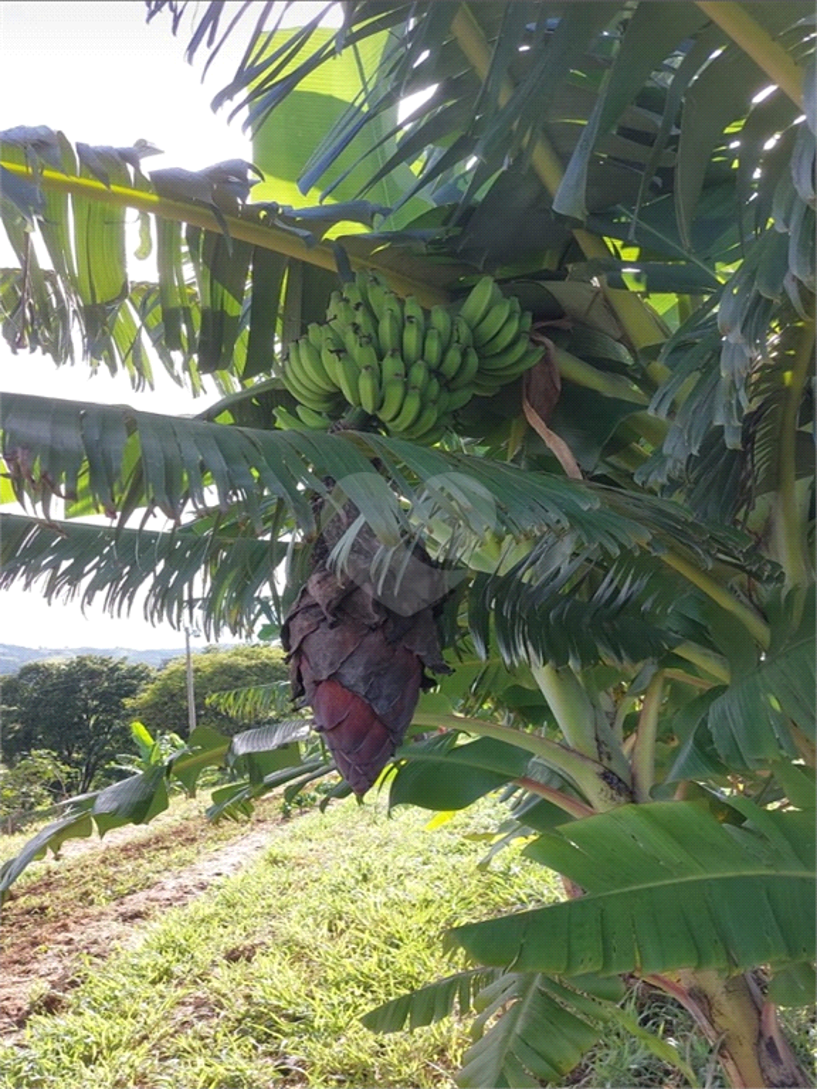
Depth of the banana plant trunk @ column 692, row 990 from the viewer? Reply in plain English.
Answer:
Depth: 6.3 feet.
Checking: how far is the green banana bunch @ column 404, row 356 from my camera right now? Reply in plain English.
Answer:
Depth: 5.0 feet.
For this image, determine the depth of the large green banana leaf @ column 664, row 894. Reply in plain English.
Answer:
Depth: 4.9 feet.
